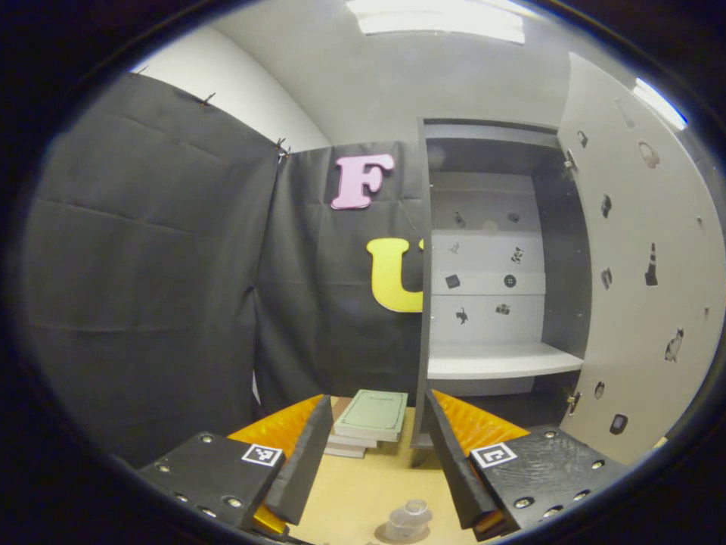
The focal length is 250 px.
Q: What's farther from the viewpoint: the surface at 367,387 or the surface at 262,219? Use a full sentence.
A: Ranking the surface at 367,387 and the surface at 262,219 by depth, the farther comes out as the surface at 262,219.
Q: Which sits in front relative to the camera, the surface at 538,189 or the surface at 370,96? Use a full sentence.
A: Of the surface at 538,189 and the surface at 370,96, nearest the camera position is the surface at 538,189.
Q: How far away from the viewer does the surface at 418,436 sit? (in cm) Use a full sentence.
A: Along the camera's viewing axis, the surface at 418,436 is 46.3 cm out.
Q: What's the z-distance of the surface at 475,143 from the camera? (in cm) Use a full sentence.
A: The surface at 475,143 lies at roughly 50.0 cm from the camera.
